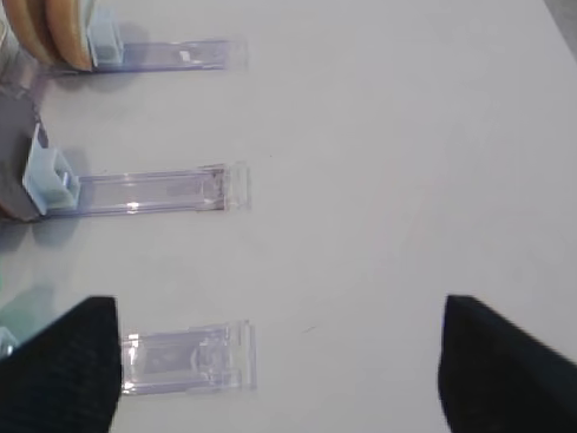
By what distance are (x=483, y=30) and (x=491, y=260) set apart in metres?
0.240

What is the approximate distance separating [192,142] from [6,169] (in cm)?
13.6

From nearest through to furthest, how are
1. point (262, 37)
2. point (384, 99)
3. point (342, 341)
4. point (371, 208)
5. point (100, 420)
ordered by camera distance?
point (100, 420) < point (342, 341) < point (371, 208) < point (384, 99) < point (262, 37)

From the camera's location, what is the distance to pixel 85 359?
0.101 meters

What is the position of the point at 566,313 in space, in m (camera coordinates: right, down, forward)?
(0.164, 0.057, 0.345)

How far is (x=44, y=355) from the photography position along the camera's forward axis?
9.1cm

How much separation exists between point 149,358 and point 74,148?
7.30 inches

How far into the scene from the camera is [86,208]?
1.302ft

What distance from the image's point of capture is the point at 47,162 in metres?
0.365

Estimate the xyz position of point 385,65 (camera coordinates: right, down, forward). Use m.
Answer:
(0.081, -0.126, 0.482)

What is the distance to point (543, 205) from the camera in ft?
1.287

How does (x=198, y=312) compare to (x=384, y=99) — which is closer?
(x=198, y=312)

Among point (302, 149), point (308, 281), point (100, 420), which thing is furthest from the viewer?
point (302, 149)

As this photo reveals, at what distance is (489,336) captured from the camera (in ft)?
0.322

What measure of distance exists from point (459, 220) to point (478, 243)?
21 mm

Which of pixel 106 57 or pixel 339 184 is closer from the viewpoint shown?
pixel 339 184

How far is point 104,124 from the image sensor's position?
1.465 ft

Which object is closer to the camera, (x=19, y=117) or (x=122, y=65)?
(x=19, y=117)

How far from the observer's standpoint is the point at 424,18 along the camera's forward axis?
1.705 feet

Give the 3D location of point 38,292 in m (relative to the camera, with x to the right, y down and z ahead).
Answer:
(-0.156, 0.047, 0.359)

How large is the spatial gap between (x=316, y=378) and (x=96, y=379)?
23.0 cm

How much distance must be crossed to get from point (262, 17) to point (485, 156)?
0.790ft

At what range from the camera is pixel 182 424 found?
308 mm
